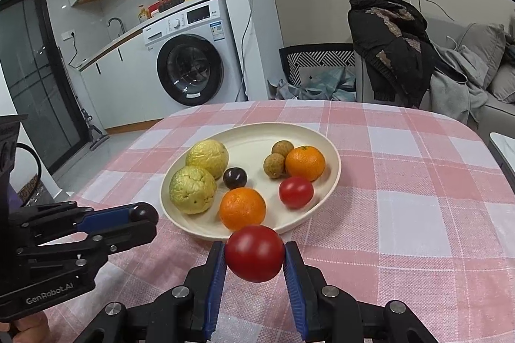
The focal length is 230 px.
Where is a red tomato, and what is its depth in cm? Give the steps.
Position in the image: (254, 251)
Endpoints: (224, 253), (284, 253)
Size in pixels = 284 - 224 = 60 px
True size ≈ 3.0 cm
Depth = focal length * true size / size in pixels = 230 * 3.0 / 60 = 11.5 cm
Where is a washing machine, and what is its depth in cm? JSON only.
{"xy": [190, 47], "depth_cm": 108.8}
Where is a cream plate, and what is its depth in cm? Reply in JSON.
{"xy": [248, 144], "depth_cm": 30.7}
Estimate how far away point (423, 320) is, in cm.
10.6
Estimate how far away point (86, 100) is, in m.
1.74
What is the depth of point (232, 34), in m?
1.01
